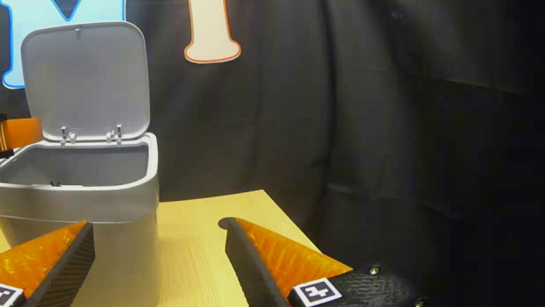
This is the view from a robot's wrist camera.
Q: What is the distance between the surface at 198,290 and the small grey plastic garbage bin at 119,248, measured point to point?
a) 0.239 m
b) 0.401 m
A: a) 0.239 m
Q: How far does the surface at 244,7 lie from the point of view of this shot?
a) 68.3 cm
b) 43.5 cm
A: a) 68.3 cm
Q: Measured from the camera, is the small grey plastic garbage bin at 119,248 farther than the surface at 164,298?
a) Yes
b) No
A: b) No
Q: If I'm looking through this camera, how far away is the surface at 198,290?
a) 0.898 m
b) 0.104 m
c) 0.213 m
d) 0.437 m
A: d) 0.437 m
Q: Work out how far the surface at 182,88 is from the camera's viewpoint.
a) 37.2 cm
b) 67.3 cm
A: b) 67.3 cm
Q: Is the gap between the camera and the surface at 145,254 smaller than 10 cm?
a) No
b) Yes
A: a) No
